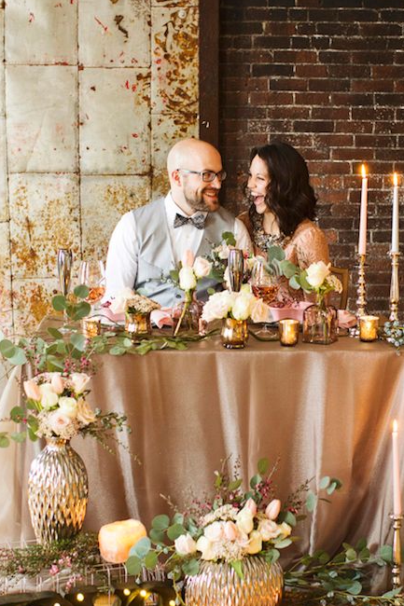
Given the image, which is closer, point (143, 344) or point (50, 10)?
point (143, 344)

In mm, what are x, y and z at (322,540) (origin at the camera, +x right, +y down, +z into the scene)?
(385, 760, 3048)

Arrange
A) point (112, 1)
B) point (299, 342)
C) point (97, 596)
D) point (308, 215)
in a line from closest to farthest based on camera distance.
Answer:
point (97, 596) → point (299, 342) → point (308, 215) → point (112, 1)

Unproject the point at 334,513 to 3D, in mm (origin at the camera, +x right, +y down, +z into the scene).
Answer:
(422, 671, 3036)

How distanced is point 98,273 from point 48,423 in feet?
2.55

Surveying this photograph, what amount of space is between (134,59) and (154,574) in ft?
9.45

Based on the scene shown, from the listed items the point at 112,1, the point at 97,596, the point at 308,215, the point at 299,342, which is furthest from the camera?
the point at 112,1

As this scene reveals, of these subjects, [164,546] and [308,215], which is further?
[308,215]

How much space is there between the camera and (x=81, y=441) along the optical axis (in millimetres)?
3082

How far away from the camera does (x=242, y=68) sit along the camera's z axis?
16.4 feet

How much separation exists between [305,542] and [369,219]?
2437 mm

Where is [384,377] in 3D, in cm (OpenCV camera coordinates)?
(57, 23, 299)

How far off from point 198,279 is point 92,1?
2.34m

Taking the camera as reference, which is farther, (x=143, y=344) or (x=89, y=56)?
(x=89, y=56)

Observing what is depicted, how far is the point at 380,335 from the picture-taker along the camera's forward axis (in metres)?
3.17

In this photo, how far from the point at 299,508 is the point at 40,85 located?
2.79 m

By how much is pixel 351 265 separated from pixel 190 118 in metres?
1.16

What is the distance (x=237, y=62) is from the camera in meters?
5.00

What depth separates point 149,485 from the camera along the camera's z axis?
3085 mm

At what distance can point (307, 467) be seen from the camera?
3.03 m

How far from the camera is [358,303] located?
129 inches

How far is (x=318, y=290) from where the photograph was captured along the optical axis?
120 inches

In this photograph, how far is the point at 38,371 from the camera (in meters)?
2.96
